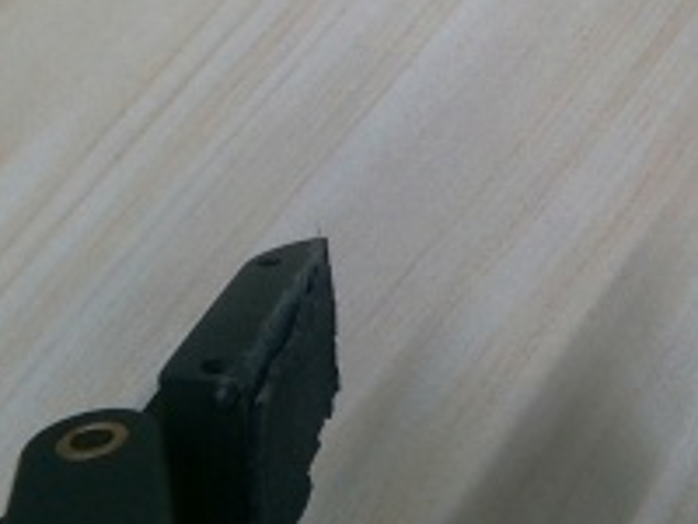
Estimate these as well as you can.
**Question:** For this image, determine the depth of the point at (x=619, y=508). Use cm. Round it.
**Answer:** 11 cm

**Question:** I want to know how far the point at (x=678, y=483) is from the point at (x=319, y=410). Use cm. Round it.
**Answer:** 6 cm

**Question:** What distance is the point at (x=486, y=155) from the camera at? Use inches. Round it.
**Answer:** 5 in

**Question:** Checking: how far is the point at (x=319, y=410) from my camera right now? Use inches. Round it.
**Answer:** 4 in

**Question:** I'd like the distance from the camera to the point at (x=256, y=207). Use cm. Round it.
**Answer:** 14 cm

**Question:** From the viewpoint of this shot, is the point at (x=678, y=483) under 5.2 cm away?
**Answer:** no

